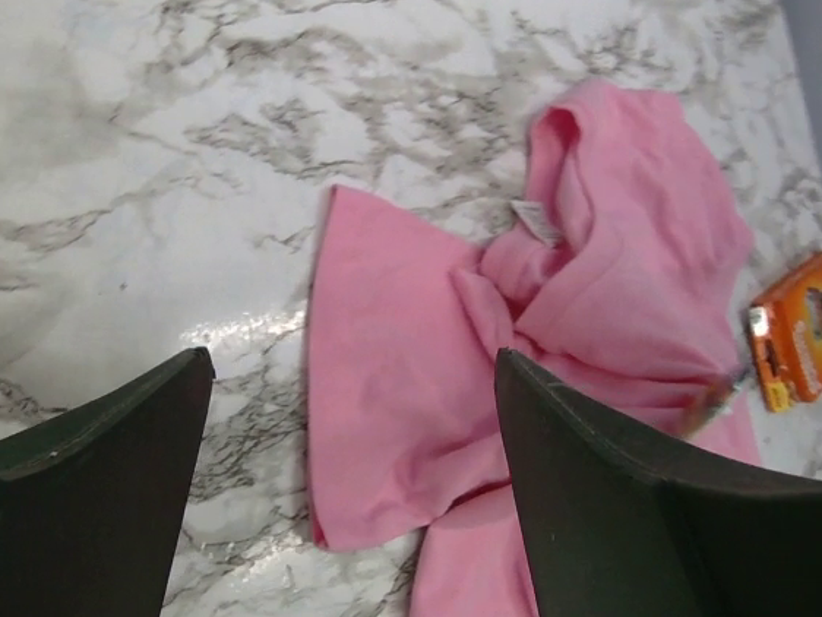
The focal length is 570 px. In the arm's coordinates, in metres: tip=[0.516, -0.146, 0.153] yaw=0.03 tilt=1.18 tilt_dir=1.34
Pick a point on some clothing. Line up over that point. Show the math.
Clothing: at (616, 306)
Spot straight below the gripper: (211, 388)
Offset right in the image ≈ 0.172 m
Offset up in the image ≈ 0.041 m
Image right, in the arm's axes = (cos(yaw), sin(yaw)) = (cos(0.03), sin(0.03)) = (1.000, 0.030)
Image up, in the arm's axes = (-sin(yaw), cos(yaw)) = (-0.030, 1.000)
Move = offset right * image right + offset up * image up = 0.172 * (1.000, 0.030) + 0.041 * (-0.030, 1.000) = (0.171, 0.046) m
Goal = tip + move = (0.516, -0.146) + (0.171, 0.046) = (0.687, -0.100) m
Distance to move = sqrt(0.171^2 + 0.046^2) = 0.177 m
Lined up already (within 0.02 m)? 0.177 >= 0.02, so no
